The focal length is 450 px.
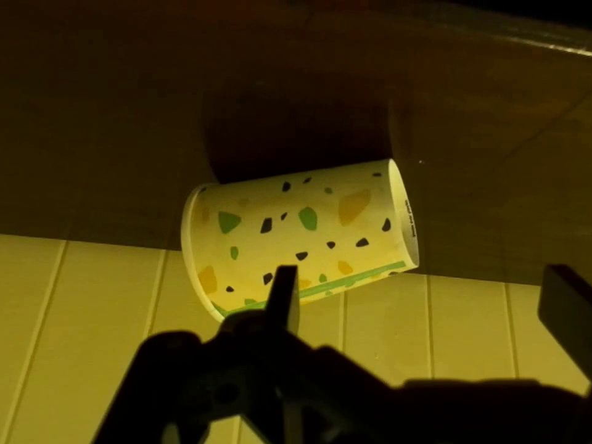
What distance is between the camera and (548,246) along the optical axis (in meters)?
0.339

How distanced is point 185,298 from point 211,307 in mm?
163

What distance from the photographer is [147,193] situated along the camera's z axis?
31.2 centimetres

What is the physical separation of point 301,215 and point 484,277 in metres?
0.258

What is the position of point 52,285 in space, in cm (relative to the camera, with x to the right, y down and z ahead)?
(-20.0, 5.3, 39.4)

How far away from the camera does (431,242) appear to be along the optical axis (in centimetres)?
34.8

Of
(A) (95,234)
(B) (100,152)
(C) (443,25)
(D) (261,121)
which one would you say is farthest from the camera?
(A) (95,234)

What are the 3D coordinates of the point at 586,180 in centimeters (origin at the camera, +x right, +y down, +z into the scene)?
(16.8, -2.4, 24.8)

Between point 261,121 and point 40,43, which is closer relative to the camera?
point 40,43

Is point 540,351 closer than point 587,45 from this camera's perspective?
No

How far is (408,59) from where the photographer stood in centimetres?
17.5

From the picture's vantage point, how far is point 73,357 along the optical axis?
379 mm

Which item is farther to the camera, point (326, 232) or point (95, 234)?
point (95, 234)

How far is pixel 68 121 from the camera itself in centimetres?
23.9

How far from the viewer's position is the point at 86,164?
28.1 centimetres

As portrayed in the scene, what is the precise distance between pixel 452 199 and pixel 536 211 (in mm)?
61

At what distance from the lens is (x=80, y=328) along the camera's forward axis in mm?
386

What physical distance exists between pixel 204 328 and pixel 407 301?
0.606 feet

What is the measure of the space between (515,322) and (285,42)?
36.7 centimetres

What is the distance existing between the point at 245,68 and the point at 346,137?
6.5cm

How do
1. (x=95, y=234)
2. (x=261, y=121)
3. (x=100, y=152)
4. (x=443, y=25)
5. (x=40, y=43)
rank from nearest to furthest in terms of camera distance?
(x=443, y=25)
(x=40, y=43)
(x=261, y=121)
(x=100, y=152)
(x=95, y=234)

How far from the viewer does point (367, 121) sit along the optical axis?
0.216 meters

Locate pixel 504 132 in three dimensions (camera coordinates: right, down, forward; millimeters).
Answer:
(103, -44, 215)
